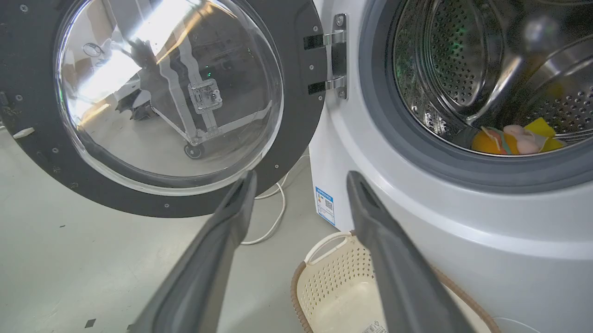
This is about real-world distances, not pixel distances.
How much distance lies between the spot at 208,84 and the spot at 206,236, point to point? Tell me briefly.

Looks like 28.8 centimetres.

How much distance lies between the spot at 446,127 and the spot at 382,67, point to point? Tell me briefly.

Looks like 35.0 centimetres.

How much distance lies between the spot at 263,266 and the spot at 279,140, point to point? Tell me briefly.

Looks like 38.8 centimetres.

